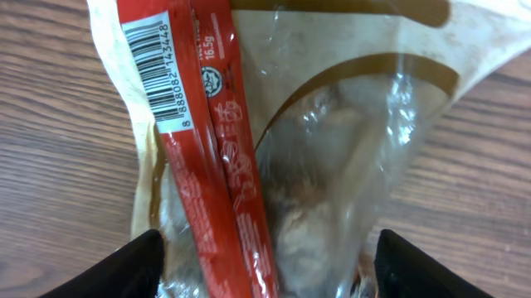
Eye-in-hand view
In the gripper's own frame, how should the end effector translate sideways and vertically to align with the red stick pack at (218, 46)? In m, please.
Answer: The gripper should go 0.012 m left and 0.065 m up.
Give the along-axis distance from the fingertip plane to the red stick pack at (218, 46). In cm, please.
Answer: About 0.8 cm along the axis.
